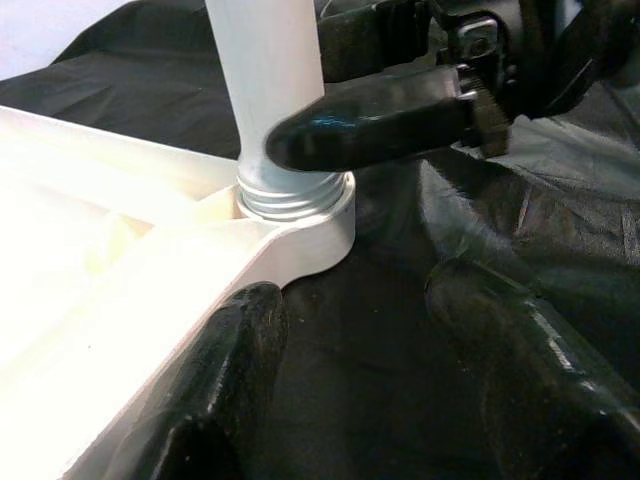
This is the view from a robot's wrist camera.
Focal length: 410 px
Of the spot at pixel (522, 54) and the spot at pixel (278, 195), the one nearer the lens is the spot at pixel (522, 54).
The spot at pixel (576, 292) lies at roughly sixteen centimetres from the camera.
The real-world distance between the spot at pixel (112, 217) and the spot at pixel (314, 332) is approximately eleven centimetres.
A straight line from the spot at pixel (252, 21) to the spot at pixel (603, 283) would be sixteen centimetres long.
The spot at pixel (252, 21) has a depth from the camera of twelve centimetres.
